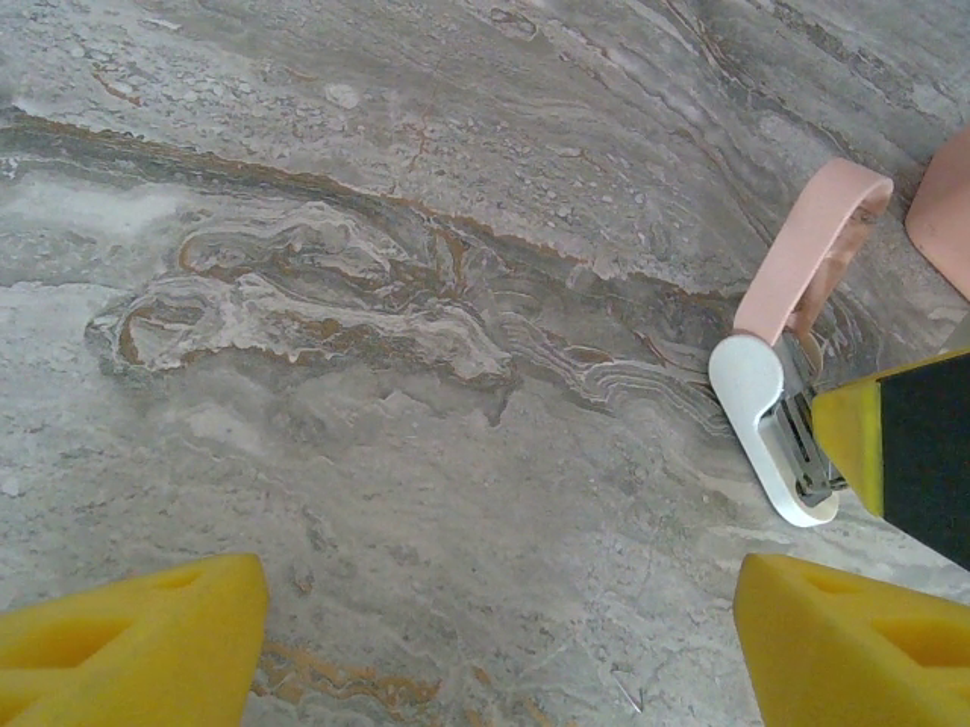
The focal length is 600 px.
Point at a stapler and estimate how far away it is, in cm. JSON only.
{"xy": [766, 367], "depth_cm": 18.2}
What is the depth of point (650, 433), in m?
0.19
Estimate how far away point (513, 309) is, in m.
0.18
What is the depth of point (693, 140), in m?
0.26
